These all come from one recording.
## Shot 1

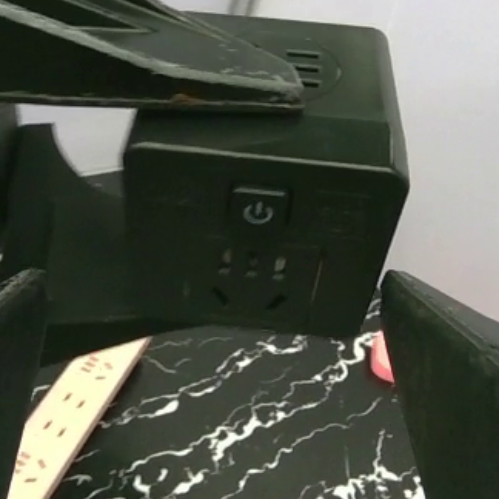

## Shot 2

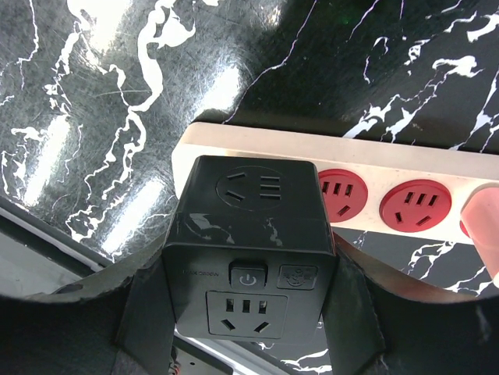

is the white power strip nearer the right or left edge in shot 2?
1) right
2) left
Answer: 1
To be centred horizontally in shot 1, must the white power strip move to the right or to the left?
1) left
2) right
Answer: 2
